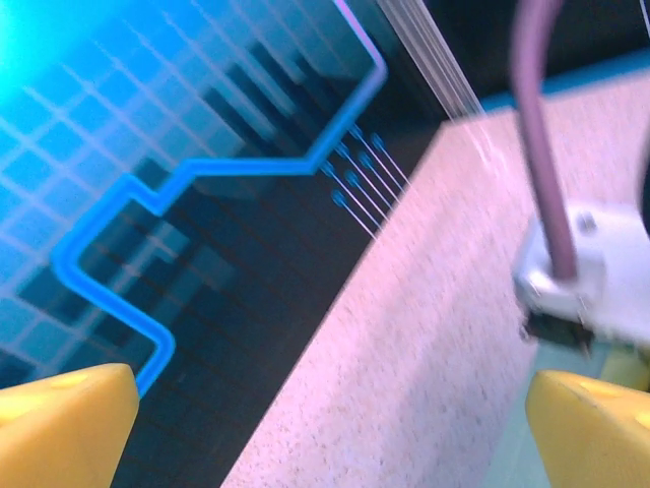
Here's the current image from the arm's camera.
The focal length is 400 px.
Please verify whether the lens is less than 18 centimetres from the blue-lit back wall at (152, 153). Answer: No.
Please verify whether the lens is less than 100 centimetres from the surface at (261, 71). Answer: Yes.
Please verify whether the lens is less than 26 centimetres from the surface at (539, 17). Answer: Yes.
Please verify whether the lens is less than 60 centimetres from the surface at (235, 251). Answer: Yes.
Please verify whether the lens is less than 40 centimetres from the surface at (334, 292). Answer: No.
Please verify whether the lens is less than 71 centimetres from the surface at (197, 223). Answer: Yes.
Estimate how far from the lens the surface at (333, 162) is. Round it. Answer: Around 54 centimetres.
